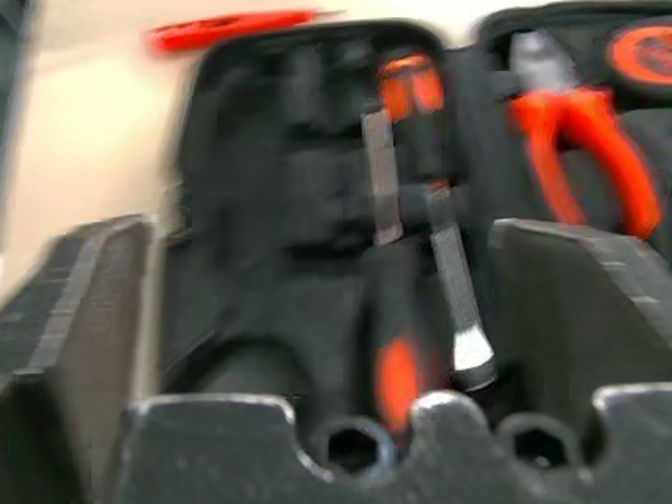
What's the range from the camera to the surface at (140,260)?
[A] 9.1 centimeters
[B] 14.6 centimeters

[A]

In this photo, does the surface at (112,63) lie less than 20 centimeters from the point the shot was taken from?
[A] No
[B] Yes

[A]

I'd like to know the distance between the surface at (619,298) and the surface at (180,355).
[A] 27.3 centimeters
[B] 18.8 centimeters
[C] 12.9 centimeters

[B]

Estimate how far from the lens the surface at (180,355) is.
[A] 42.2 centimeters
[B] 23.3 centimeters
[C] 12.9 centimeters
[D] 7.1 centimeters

[B]

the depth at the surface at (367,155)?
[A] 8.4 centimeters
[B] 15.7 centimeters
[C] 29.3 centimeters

[C]

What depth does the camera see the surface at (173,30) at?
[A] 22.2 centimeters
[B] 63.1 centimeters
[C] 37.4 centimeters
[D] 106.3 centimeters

[C]

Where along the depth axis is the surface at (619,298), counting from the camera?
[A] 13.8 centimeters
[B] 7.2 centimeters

[B]

